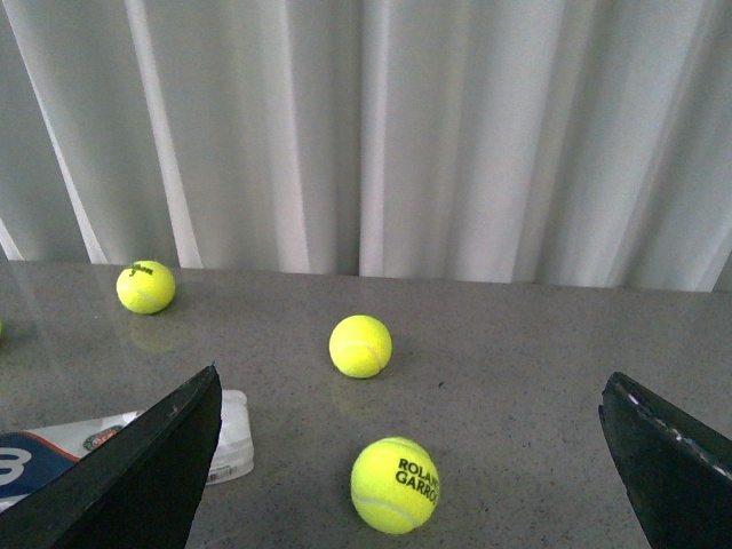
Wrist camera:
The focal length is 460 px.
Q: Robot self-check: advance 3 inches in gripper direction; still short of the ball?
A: yes
